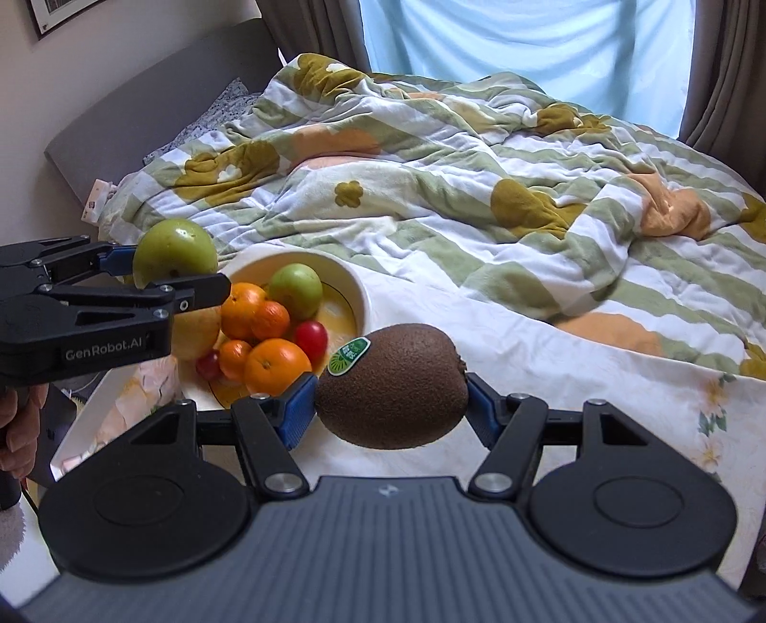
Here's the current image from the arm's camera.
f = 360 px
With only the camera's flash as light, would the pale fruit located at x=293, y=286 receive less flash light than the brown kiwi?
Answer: yes
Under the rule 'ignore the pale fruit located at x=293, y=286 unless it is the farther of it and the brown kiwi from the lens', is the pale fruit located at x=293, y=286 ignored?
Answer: no
